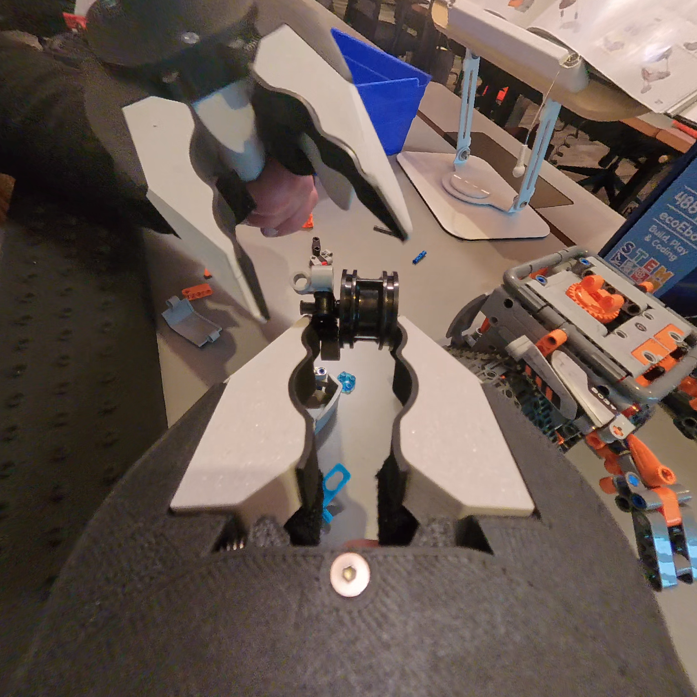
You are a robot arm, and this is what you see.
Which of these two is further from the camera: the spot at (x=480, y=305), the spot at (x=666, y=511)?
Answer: the spot at (x=480, y=305)
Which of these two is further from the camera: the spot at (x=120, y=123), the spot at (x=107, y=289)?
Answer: the spot at (x=107, y=289)
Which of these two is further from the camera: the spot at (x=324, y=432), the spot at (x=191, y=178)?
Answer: the spot at (x=324, y=432)
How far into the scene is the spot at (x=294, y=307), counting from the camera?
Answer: It's 11.9 in away.
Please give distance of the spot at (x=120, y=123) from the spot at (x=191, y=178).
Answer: It's about 1.6 in.
